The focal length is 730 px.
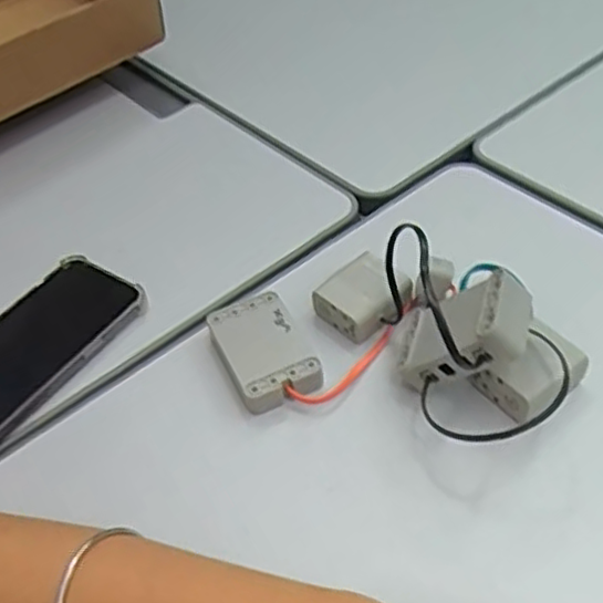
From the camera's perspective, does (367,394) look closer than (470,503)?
No

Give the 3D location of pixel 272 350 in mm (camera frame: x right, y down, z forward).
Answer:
(-18, 30, 450)

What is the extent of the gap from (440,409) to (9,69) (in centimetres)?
43.8

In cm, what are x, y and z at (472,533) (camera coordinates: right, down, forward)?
(8.9, 12.1, 38.6)

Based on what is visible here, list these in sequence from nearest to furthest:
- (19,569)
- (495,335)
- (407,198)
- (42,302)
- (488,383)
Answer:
(19,569)
(495,335)
(488,383)
(42,302)
(407,198)

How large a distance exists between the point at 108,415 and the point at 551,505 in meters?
0.262

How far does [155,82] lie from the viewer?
0.749 metres

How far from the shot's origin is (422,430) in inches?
17.00

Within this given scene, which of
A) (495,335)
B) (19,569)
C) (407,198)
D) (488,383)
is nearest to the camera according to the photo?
(19,569)

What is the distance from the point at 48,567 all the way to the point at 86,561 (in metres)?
0.017

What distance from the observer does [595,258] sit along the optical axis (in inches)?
20.09

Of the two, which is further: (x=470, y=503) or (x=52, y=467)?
(x=52, y=467)

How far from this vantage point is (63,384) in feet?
1.524

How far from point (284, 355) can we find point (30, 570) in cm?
18.8

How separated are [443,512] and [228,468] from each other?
12.6 centimetres

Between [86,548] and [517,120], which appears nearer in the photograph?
[86,548]

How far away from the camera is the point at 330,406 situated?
44.5 cm

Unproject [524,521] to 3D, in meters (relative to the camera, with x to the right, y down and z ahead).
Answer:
(0.116, 0.115, 0.387)

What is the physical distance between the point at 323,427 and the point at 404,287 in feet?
0.353

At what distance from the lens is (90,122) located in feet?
2.246

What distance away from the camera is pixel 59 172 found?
61.6 cm

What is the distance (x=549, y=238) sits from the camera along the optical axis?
525 millimetres

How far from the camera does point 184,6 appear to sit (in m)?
1.141
